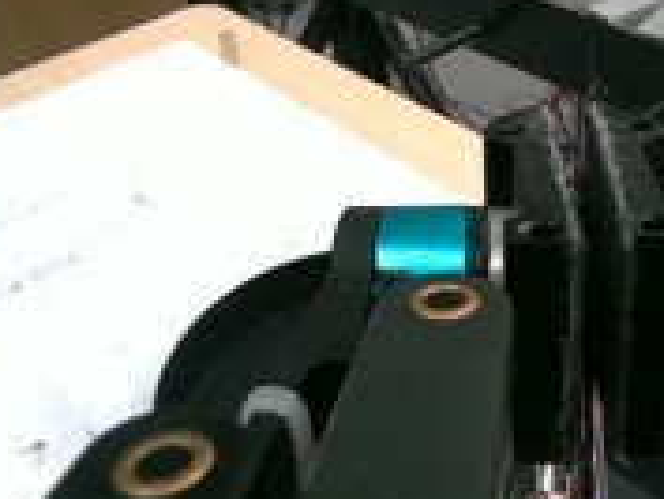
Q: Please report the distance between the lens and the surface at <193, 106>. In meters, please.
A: Maybe 0.599 meters.
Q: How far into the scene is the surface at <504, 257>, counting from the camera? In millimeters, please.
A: Close to 86 millimeters.
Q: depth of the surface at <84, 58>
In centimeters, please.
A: Its depth is about 72.0 centimeters.
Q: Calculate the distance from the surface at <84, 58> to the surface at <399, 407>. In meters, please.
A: About 0.709 meters, straight-line.
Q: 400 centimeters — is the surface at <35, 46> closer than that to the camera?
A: yes
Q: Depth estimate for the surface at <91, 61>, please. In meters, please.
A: Roughly 0.709 meters.
